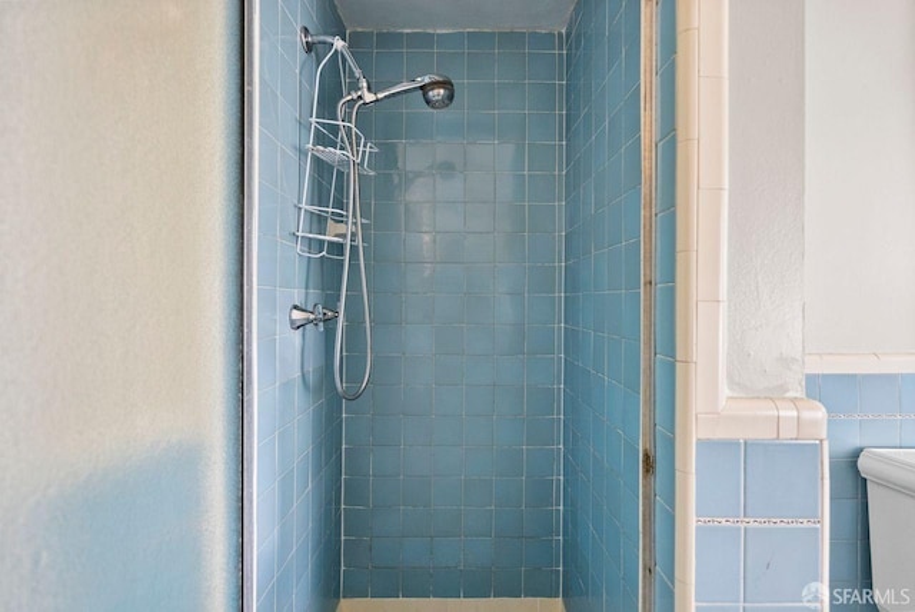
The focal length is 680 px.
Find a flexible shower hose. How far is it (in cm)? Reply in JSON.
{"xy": [362, 266], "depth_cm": 182.8}
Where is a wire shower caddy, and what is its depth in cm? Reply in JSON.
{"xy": [339, 156], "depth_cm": 173.3}
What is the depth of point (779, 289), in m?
1.151
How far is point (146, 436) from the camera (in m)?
0.955
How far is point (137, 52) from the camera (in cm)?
93.7
